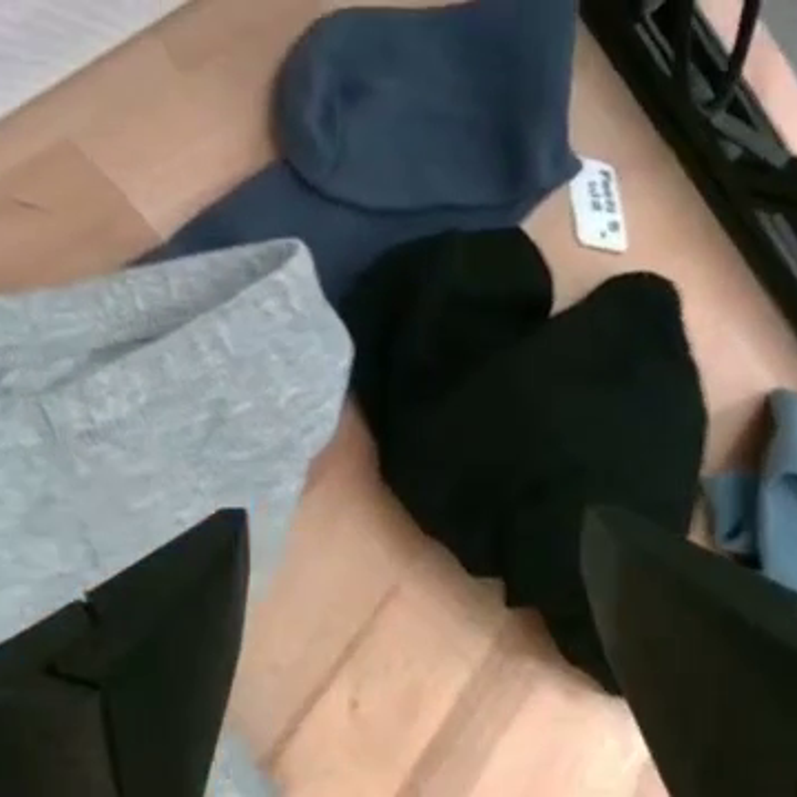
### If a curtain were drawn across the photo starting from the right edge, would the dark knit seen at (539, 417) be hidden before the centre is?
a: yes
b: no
a

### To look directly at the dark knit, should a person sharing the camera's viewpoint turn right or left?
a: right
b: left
a

